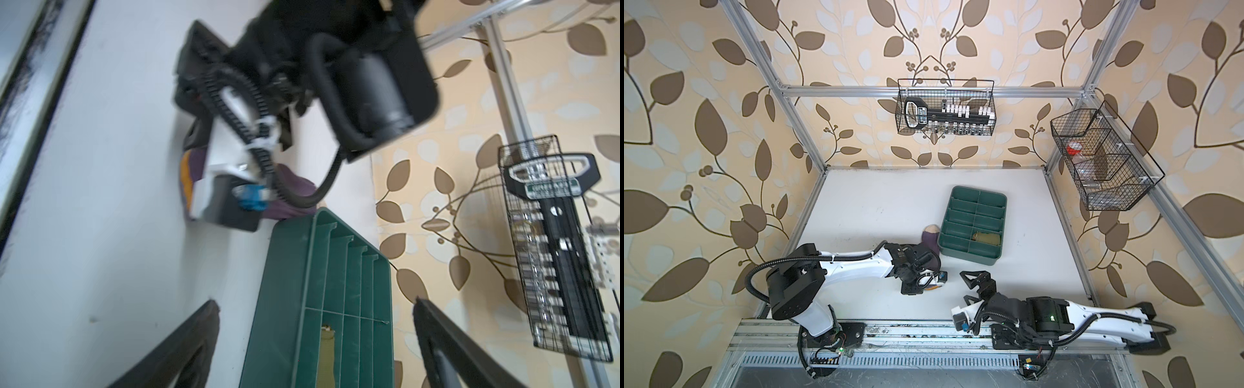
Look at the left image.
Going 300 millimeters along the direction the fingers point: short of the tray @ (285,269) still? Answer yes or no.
no
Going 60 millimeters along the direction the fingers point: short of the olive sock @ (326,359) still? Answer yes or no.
yes
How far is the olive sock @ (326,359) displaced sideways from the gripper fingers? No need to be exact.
right: 14 millimeters
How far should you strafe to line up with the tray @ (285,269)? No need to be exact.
left: 38 millimeters
